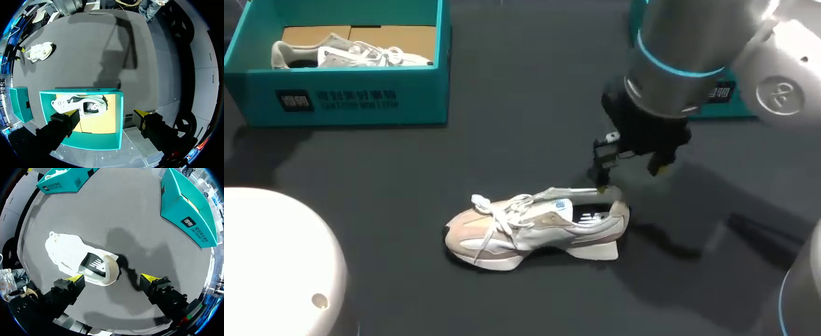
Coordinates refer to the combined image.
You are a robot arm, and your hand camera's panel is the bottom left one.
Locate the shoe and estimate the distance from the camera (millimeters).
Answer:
[79, 258], 165 millimeters

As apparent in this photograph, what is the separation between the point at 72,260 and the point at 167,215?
1.132ft

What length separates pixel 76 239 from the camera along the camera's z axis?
0.836 feet

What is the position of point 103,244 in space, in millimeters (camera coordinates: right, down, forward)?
(-29, -26, 256)

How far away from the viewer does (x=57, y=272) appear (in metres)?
0.27

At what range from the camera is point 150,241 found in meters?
0.25

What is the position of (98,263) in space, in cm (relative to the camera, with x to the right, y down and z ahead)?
(-3.9, 3.4, 21.9)

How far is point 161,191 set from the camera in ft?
0.79

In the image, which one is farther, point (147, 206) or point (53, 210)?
point (53, 210)

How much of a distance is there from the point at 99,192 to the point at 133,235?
0.789ft

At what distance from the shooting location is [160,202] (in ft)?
0.80

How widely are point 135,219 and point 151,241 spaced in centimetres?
9.7

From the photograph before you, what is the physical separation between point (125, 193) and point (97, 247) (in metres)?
0.26

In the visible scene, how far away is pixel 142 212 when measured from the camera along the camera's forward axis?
0.25 metres

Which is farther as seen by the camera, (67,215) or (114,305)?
(67,215)

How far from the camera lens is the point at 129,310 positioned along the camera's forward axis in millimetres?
242

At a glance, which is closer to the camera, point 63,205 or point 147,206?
point 147,206

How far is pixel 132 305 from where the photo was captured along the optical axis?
0.24 meters
